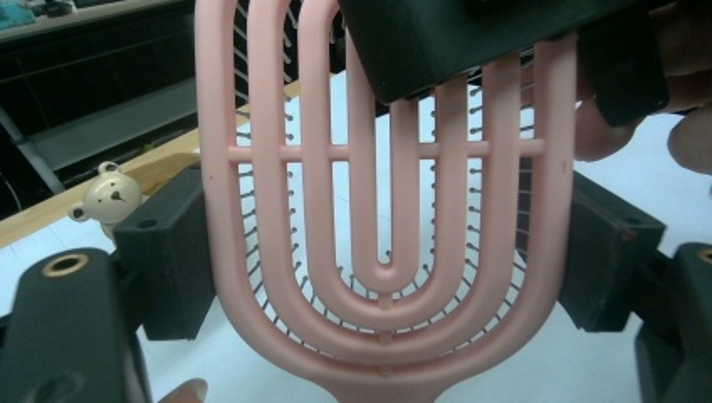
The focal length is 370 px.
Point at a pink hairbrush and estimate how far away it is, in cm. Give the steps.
Location: (387, 326)
Opposite edges: (207, 201), (570, 201)
Apparent size = 570 - 207 = 363 px
Actual size: about 7.5 cm
Depth = focal length * actual size / apparent size = 370 * 7.5 / 363 = 7.6 cm
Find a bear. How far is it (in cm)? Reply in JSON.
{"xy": [111, 198], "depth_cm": 19.0}
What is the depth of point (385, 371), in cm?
7.8
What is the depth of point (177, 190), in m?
0.079
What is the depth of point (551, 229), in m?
0.072
